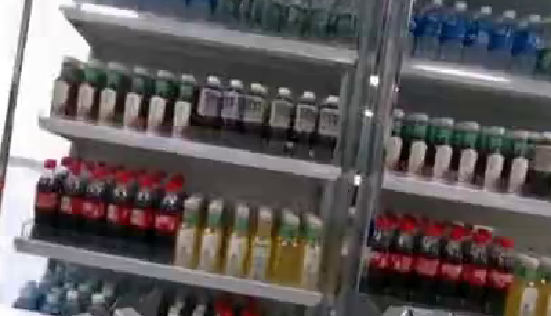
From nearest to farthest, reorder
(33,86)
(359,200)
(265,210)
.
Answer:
(359,200)
(265,210)
(33,86)

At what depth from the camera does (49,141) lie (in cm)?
173.3

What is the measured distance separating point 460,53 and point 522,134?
11.98 inches

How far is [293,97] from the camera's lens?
1.383 meters

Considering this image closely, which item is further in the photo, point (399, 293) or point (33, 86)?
point (33, 86)

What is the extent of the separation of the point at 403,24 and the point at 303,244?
0.664 meters

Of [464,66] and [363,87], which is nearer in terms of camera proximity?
[363,87]

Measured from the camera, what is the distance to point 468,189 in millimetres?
1352

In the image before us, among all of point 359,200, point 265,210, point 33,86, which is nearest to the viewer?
point 359,200

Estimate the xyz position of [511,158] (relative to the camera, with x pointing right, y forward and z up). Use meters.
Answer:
(0.687, 1.413, -0.003)

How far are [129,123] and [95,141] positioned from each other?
1.114 ft

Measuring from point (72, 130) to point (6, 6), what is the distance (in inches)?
40.07

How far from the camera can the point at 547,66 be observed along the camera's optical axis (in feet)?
4.892

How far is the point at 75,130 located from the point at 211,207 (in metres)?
0.458

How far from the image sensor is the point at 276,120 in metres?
1.358

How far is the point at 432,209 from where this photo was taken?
164.5 centimetres

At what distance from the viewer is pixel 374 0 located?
1350 mm

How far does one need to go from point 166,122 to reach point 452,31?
900 mm

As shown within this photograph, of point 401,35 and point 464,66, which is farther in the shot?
point 464,66

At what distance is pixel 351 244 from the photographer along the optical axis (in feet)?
3.932

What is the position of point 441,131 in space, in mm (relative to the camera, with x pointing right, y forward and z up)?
(485, 1413, 75)

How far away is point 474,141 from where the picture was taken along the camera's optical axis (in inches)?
55.64

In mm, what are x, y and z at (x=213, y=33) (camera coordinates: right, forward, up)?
(-183, 1330, 358)
